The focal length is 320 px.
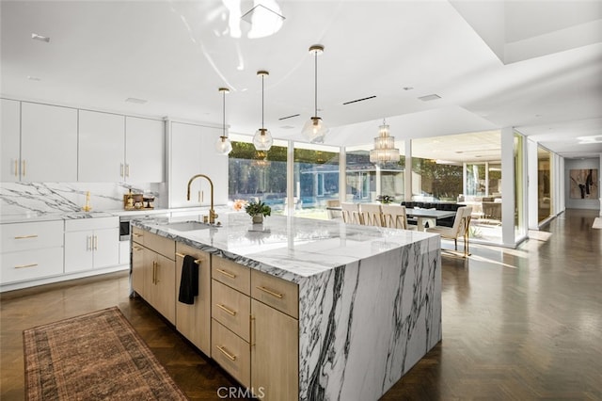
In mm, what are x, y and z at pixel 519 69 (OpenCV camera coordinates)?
(2252, -1351, 3336)

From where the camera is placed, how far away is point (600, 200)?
13281mm

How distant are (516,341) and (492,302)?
0.91 meters

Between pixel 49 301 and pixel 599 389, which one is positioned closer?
pixel 599 389

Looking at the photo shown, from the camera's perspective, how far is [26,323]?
310 cm

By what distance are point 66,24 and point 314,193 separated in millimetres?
6775

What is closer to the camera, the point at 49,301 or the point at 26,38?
the point at 26,38

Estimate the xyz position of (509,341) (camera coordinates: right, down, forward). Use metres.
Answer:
(1.73, 1.17, 2.70)

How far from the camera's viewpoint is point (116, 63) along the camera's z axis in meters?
3.17

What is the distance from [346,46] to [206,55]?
1.27 meters

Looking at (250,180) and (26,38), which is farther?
(250,180)

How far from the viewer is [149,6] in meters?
2.19

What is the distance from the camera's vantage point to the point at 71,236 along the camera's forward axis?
4426 millimetres

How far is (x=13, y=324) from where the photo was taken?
3084mm

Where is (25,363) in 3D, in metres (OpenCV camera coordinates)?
(-2.02, 1.20, 2.38)

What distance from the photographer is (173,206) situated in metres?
5.64

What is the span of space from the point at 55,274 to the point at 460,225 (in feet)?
20.3

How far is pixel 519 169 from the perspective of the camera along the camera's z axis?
7133 millimetres

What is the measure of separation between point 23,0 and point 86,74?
1444mm

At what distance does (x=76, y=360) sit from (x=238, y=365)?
1.38 metres

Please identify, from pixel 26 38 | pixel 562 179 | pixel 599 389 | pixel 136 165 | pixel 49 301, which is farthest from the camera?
pixel 562 179

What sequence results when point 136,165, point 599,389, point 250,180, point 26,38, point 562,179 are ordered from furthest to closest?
point 562,179, point 250,180, point 136,165, point 26,38, point 599,389

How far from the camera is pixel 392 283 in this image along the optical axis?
2.09 m
